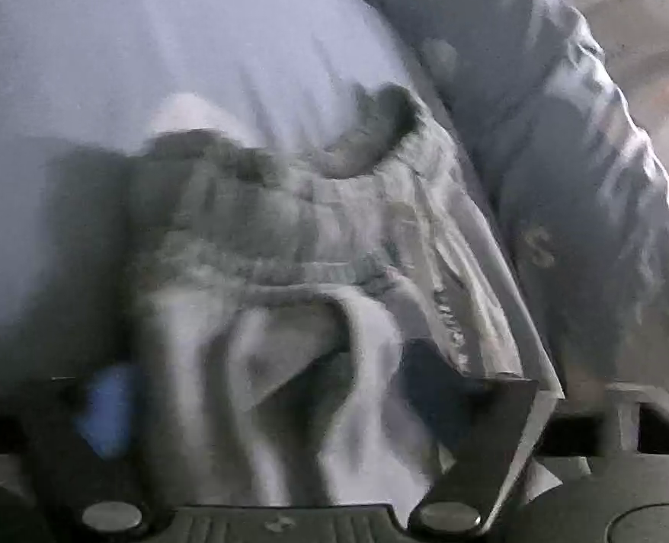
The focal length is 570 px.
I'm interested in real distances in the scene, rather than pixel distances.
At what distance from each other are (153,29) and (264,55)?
0.298ft

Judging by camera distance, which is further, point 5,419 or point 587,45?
point 587,45

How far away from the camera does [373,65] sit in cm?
47.2

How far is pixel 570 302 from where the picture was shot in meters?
0.73

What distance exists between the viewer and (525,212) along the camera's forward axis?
719mm

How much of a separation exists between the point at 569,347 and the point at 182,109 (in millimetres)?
695

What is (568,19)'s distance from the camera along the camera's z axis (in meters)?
0.72

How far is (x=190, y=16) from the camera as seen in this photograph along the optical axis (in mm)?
225

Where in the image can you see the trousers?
(299, 305)

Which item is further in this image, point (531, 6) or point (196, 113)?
point (531, 6)

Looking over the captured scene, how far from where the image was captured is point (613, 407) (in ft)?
0.26

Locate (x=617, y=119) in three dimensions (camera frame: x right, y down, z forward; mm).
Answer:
(408, -205, 720)

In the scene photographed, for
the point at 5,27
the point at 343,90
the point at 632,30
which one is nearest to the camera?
the point at 5,27

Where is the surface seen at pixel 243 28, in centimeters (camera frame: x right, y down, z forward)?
(-4.5, -12.3, 26.9)

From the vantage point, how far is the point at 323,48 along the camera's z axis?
0.37 m

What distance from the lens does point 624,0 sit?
3.492 feet

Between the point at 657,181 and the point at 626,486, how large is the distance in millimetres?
823

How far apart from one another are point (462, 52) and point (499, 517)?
707 mm
